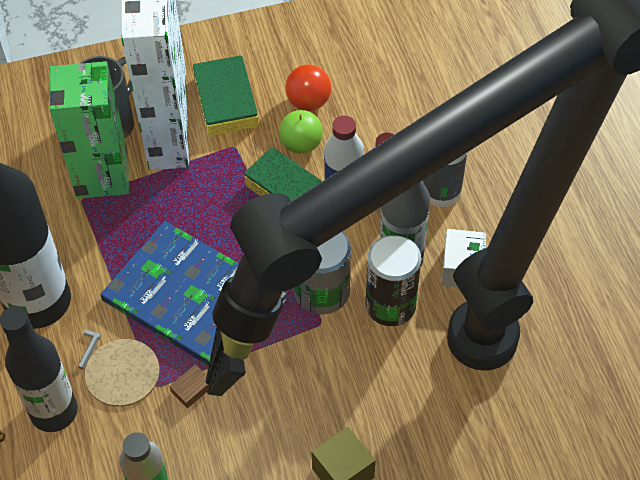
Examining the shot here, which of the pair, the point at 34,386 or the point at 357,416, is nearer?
the point at 34,386

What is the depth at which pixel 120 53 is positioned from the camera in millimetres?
1867

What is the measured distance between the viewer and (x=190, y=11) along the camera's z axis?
3.107 m

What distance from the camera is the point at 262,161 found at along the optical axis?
1714 mm

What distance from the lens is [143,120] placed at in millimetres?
1652

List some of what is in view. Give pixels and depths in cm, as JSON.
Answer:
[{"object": "coaster", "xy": [122, 372], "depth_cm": 156.7}, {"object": "sponge", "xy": [225, 95], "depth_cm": 178.0}]

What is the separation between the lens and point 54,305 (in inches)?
62.48

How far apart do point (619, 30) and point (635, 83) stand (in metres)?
0.739

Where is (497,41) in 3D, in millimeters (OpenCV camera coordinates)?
(268, -300, 1874)

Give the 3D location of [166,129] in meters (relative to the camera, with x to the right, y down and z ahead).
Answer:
(-0.207, -0.149, 1.672)

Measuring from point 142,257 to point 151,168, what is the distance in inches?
6.15

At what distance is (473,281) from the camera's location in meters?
1.464

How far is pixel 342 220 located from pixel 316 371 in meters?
0.403

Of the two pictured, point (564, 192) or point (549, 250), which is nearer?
point (564, 192)

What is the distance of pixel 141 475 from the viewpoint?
1.399 m

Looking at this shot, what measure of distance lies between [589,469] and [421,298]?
30.7cm

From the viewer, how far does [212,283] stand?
1623mm

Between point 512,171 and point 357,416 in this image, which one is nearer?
point 357,416
